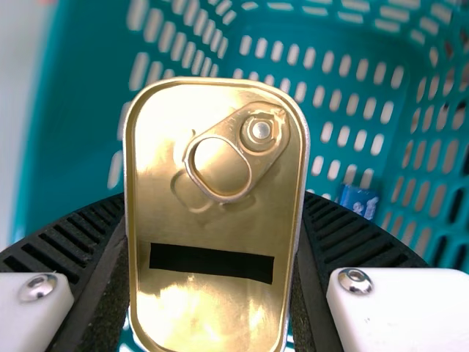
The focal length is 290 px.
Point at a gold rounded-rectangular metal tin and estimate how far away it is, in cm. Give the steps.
Position in the image: (213, 224)
Opposite edges: (126, 214), (301, 214)
Size in pixels = 301 - 126 = 175 px
Real size ≈ 5.8 cm
Depth = focal length · real size / size in pixels = 290 · 5.8 / 175 = 9.6 cm
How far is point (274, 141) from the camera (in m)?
0.089
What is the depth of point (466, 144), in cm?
20.0
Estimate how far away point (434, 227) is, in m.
0.209
